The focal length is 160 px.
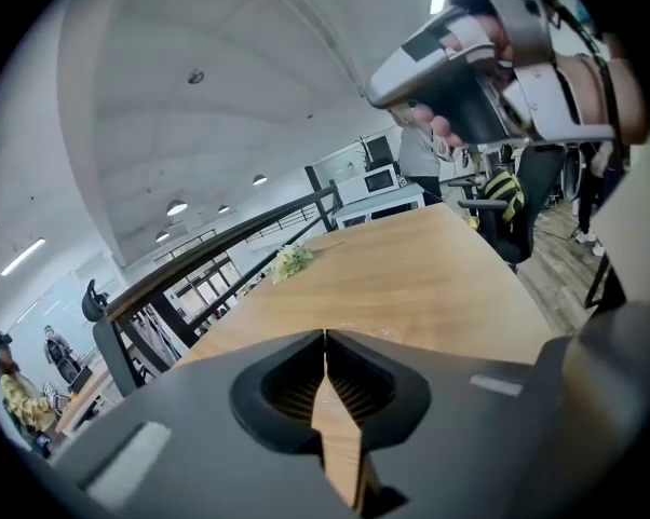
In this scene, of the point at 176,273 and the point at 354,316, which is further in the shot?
the point at 176,273

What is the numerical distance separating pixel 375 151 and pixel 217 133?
5411 millimetres

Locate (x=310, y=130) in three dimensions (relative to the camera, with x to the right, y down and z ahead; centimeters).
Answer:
(-56.0, -480.3, 503.6)

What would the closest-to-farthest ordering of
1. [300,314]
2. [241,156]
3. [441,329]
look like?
[441,329], [300,314], [241,156]

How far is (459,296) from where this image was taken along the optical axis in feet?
0.767

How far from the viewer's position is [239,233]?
0.769m

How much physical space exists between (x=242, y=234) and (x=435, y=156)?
187.1cm

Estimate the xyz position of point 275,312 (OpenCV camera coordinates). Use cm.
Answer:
(-14.0, 15.2, 44.5)

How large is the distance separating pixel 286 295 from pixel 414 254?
0.402m

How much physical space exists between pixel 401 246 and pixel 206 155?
586.1cm

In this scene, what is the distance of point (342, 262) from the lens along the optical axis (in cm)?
55.0

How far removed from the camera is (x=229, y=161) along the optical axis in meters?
4.821

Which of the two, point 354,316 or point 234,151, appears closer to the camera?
point 354,316

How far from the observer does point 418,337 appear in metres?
0.214

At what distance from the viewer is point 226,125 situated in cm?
302.9

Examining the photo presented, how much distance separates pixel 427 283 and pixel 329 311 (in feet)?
0.717

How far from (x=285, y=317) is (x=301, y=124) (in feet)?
22.234

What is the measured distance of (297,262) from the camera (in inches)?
25.51

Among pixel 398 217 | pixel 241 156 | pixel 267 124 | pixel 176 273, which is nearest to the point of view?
pixel 176 273

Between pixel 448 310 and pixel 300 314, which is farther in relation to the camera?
pixel 300 314

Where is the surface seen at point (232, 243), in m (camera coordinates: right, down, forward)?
(-0.456, -0.078, 0.742)

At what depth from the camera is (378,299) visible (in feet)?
1.078

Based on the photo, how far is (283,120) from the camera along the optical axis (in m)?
4.060
